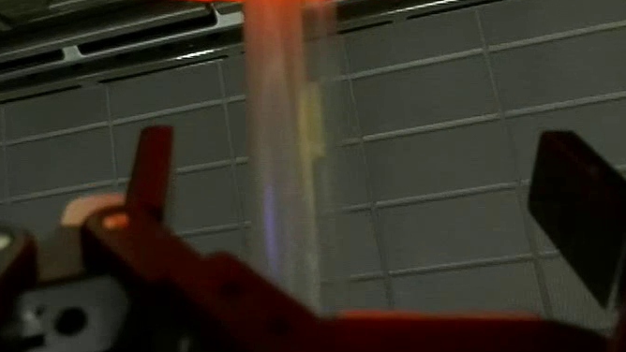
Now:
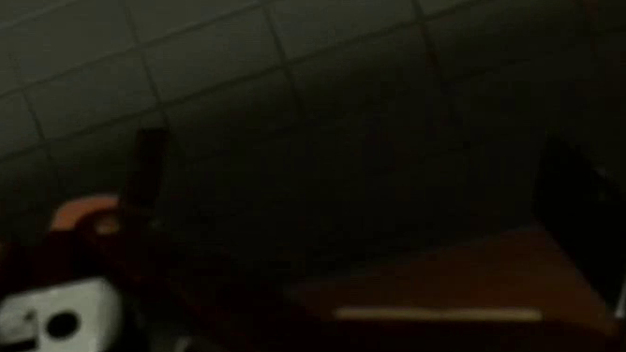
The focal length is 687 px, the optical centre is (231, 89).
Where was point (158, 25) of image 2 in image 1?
hidden
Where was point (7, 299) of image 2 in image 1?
on the gripper
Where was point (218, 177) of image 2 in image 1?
out of view
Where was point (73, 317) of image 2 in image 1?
on the gripper
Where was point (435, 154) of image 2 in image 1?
out of view
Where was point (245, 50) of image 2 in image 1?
out of view
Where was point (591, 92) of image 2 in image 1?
out of view
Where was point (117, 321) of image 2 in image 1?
on the gripper
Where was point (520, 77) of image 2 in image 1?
out of view
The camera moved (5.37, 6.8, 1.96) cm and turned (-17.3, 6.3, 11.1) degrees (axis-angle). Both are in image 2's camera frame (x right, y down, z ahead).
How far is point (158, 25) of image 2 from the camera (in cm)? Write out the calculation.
Same point in image 1: hidden, so can't triangulate
Depth ≈ 50.0 cm
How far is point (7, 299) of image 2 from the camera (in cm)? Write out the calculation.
Same point in image 1: it moves with the camera, so can't triangulate
Depth ≈ 10.1 cm
